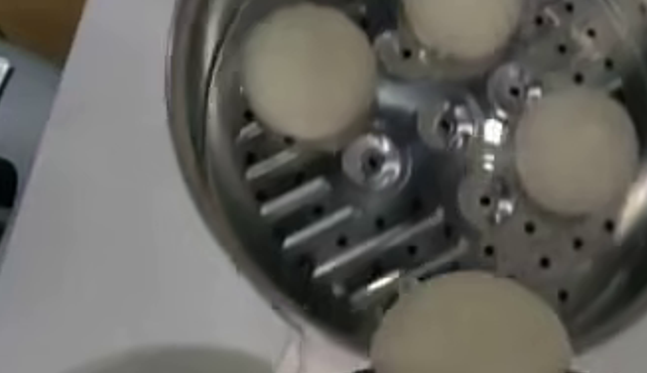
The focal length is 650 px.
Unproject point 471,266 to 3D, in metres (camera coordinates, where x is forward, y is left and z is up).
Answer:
(0.377, -0.088, -0.048)

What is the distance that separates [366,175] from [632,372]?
298mm

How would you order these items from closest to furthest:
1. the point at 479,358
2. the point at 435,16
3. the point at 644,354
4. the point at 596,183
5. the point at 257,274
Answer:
the point at 479,358, the point at 257,274, the point at 596,183, the point at 435,16, the point at 644,354

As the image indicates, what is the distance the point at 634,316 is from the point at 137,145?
1.333ft

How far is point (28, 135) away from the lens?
109.9 cm

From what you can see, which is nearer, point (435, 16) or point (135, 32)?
point (435, 16)

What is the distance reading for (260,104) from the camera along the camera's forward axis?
0.38 metres

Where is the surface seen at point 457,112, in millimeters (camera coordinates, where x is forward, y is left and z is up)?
(399, -84, 46)

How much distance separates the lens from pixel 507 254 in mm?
378

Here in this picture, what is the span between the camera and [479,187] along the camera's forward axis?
0.39m

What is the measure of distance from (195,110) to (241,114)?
0.168 ft

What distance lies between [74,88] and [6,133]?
0.60 metres

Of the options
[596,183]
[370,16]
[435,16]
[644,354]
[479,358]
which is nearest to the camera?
[479,358]

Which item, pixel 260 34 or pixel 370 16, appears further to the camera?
pixel 370 16

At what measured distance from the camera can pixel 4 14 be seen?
56.75 inches

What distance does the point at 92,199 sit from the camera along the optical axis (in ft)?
1.78

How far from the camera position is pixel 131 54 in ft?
1.90

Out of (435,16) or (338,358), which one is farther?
(435,16)

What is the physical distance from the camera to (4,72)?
3.789 feet

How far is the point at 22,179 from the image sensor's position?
3.513 feet

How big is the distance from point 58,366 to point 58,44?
1.05 metres

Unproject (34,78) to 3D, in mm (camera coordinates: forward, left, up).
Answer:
(1142, 449, 168)

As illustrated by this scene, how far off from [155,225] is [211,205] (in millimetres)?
230
